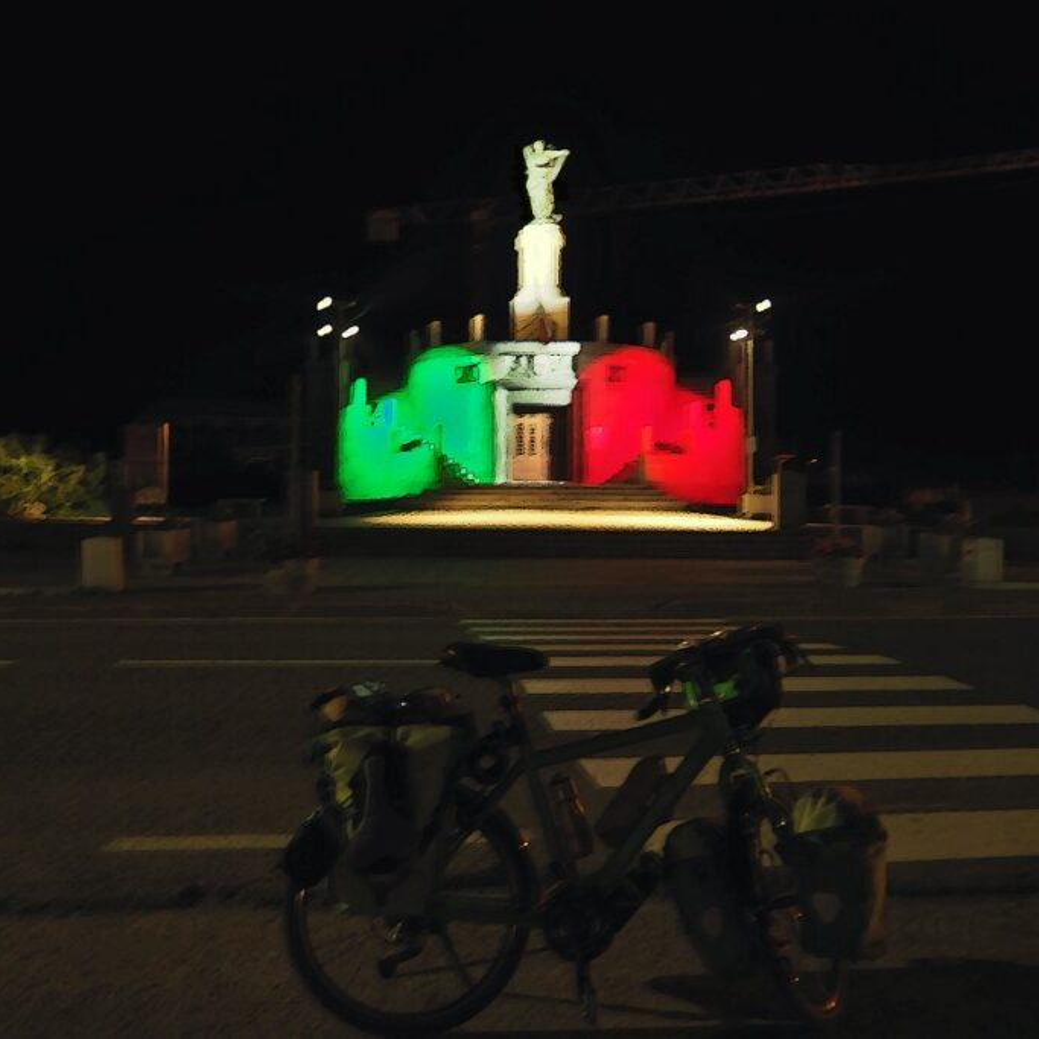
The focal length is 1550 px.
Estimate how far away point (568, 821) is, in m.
4.379
